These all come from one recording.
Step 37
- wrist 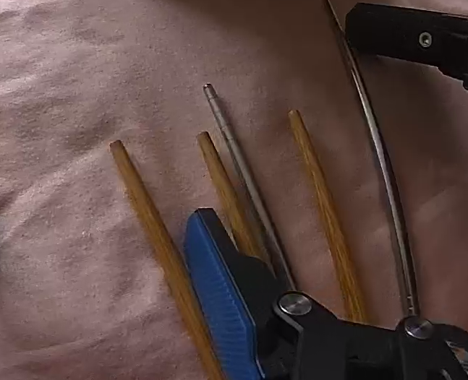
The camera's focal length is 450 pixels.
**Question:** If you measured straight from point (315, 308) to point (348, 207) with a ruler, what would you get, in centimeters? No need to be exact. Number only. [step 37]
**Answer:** 6

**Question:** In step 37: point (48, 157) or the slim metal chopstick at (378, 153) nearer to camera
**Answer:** point (48, 157)

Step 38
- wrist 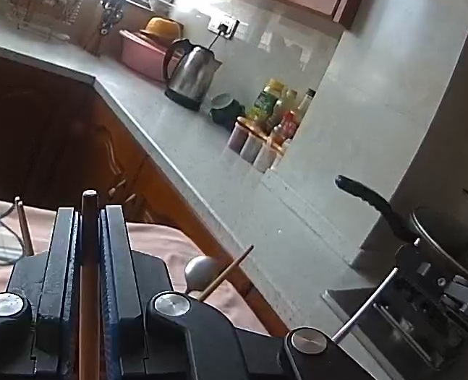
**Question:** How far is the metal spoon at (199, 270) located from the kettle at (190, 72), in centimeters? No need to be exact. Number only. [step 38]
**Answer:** 129

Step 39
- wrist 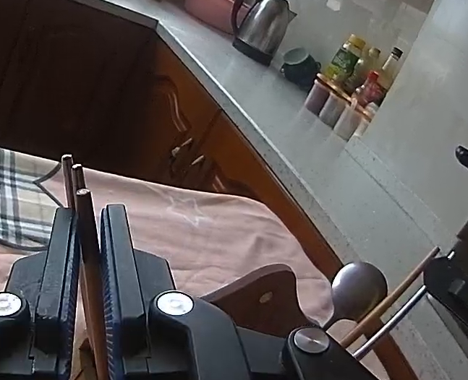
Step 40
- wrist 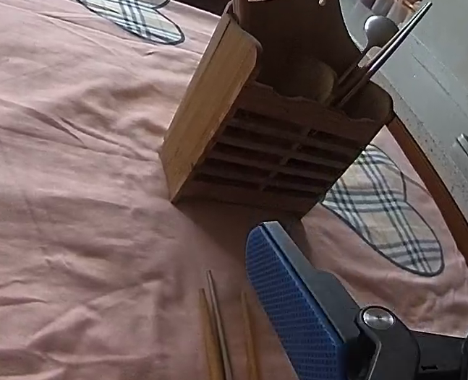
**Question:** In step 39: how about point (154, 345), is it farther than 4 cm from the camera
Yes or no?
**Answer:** yes

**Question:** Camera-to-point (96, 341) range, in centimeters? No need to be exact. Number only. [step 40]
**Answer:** 23

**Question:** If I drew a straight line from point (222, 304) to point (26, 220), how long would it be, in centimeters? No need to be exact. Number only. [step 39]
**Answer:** 27

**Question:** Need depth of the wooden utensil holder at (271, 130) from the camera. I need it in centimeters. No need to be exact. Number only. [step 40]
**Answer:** 32

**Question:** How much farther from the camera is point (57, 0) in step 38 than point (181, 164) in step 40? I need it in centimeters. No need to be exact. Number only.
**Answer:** 115

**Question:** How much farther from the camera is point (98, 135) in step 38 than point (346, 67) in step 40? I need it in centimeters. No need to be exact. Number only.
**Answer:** 90

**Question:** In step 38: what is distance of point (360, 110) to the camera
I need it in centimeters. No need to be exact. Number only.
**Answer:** 104

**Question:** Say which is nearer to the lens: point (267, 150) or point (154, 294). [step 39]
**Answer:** point (154, 294)

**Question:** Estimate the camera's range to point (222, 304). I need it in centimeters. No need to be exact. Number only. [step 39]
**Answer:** 19

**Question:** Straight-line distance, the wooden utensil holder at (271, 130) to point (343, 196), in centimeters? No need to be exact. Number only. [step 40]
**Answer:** 20

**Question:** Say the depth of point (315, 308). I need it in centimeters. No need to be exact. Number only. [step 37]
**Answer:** 9

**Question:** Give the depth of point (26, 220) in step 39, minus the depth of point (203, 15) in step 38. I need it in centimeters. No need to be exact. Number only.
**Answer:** -155

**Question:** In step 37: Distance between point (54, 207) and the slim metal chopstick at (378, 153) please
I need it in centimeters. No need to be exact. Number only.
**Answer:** 11

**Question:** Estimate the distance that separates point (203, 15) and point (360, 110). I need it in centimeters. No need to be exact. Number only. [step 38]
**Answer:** 116

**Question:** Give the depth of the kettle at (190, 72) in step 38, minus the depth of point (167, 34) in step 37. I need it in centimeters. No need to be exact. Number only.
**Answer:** 144

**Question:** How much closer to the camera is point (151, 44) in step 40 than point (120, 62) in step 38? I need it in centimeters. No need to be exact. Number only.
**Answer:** 128

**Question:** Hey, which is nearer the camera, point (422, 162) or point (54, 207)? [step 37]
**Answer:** point (54, 207)

